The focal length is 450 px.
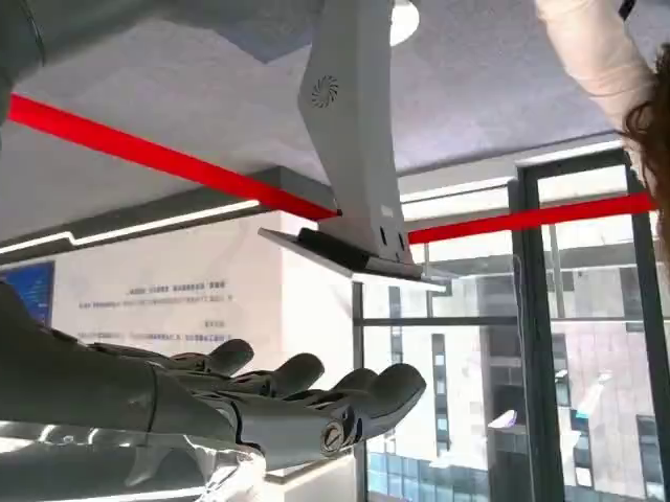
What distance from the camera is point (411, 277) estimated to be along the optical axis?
125.1 cm

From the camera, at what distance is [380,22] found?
4.771 feet

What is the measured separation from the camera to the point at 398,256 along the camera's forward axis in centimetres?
122.7

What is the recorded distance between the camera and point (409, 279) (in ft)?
4.037

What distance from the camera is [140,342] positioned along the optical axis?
12.257ft
